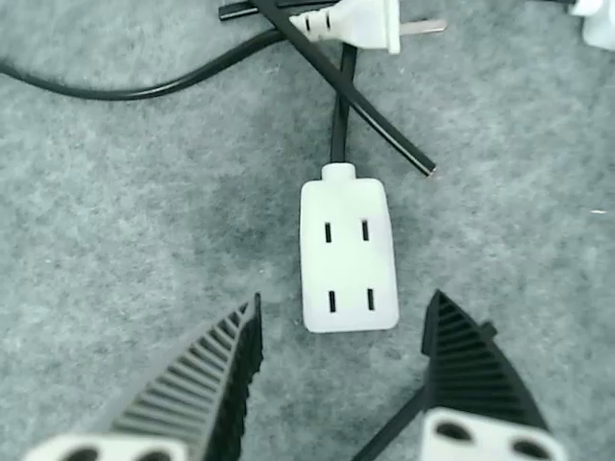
A grasp on the plug at (349, 282) requires a jaw opening of about 3.0 centimetres.
Lengthwise, the plug at (349, 282) comes in at around 5.7 centimetres.
The estimated depth of the plug at (349, 282) from the camera is 13.8 centimetres.
